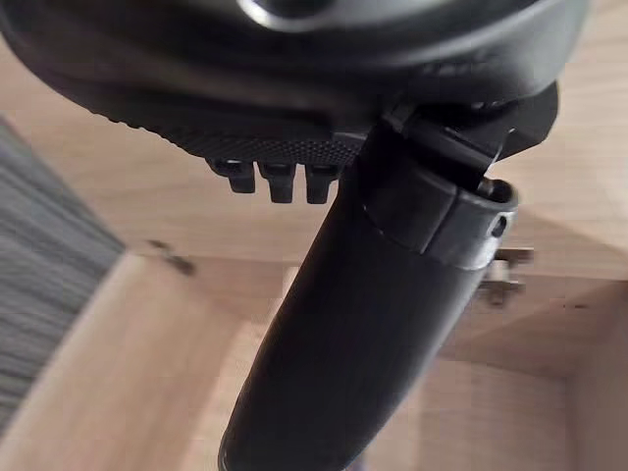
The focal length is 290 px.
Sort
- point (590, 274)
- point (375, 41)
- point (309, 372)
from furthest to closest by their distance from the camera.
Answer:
point (590, 274)
point (309, 372)
point (375, 41)

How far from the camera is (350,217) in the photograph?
0.05 meters

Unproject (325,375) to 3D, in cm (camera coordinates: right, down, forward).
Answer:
(0.0, 2.5, 5.9)

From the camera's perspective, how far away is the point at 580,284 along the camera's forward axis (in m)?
0.29

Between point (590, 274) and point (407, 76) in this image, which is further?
point (590, 274)

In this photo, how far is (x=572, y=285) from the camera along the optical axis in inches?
11.80

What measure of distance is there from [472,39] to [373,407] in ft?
0.21

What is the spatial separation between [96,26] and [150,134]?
39.0 cm

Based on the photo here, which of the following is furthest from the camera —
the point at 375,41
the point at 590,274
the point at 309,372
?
the point at 590,274

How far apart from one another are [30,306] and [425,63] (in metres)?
0.76

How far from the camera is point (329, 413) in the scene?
63 mm

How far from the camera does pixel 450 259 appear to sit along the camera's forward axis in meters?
0.05

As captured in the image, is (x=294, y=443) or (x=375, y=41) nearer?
(x=375, y=41)

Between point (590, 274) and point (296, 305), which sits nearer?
point (296, 305)

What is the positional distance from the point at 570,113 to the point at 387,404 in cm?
24.8

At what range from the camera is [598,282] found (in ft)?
0.94

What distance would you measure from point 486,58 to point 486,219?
22mm

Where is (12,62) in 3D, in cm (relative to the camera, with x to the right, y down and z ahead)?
(-40.1, -24.2, 36.0)

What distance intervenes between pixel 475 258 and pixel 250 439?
0.216 ft

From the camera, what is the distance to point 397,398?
0.06 metres

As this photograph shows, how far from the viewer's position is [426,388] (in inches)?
22.24

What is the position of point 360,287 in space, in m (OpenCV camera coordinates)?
(0.006, 0.006, 0.054)

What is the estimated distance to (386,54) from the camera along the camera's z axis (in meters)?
0.04
